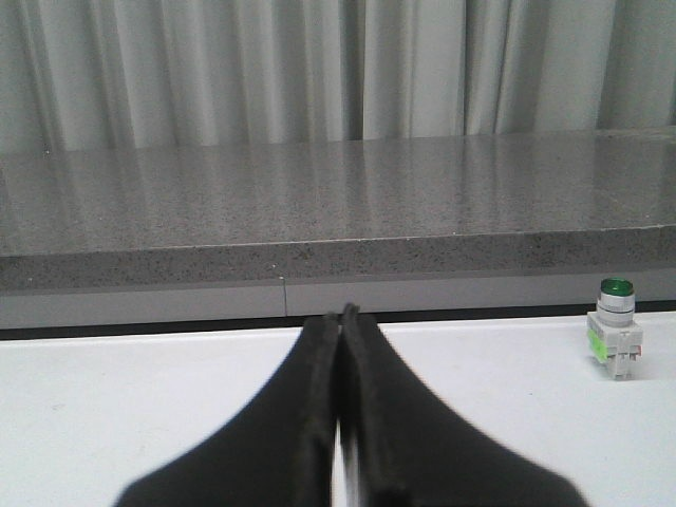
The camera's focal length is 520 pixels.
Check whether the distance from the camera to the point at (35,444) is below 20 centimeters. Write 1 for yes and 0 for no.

0

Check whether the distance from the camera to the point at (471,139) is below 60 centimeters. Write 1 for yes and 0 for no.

0

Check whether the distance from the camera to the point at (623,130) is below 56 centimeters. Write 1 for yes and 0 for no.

0

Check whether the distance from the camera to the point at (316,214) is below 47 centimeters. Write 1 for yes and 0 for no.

0

